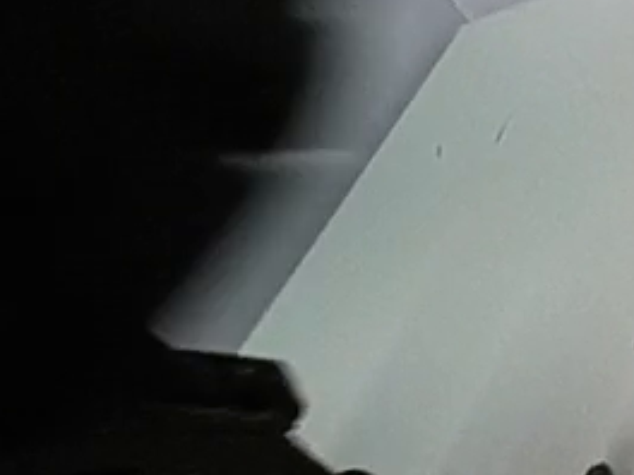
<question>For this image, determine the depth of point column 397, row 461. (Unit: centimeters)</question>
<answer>About 40.3 centimeters.</answer>
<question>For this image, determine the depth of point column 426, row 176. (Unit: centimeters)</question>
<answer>About 61.8 centimeters.</answer>
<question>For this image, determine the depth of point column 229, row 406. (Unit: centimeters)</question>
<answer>About 13.9 centimeters.</answer>
